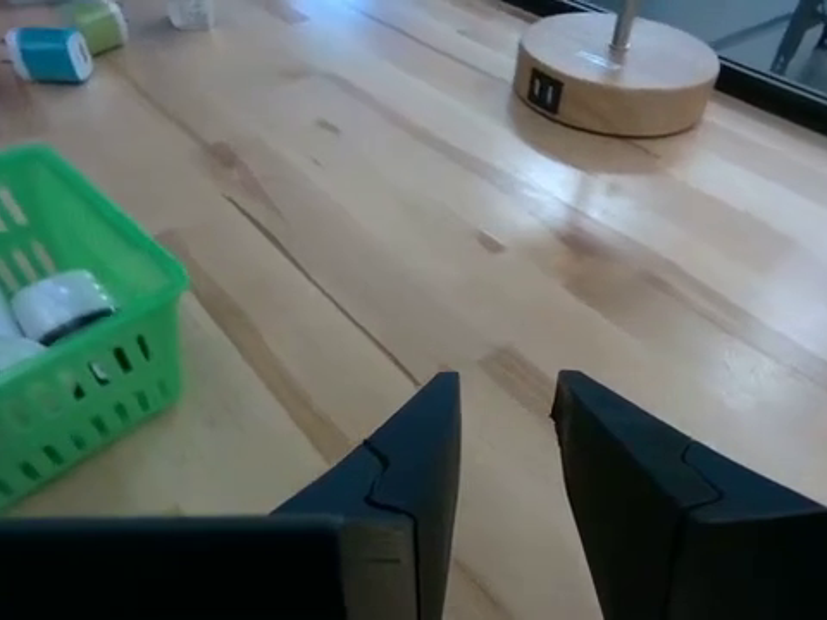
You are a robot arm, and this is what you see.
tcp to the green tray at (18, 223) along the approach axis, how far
11.8 centimetres.
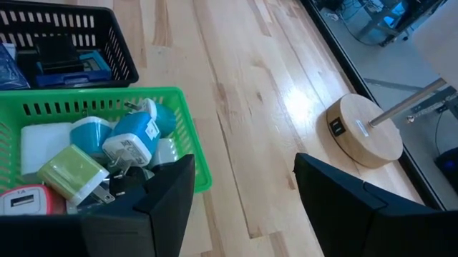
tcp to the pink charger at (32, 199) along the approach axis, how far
2.8 centimetres.
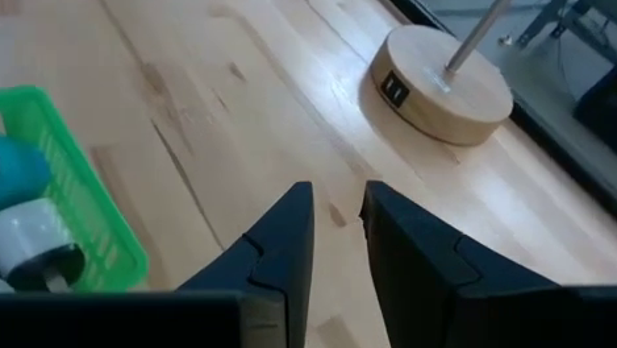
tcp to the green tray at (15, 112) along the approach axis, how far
9.5 centimetres.
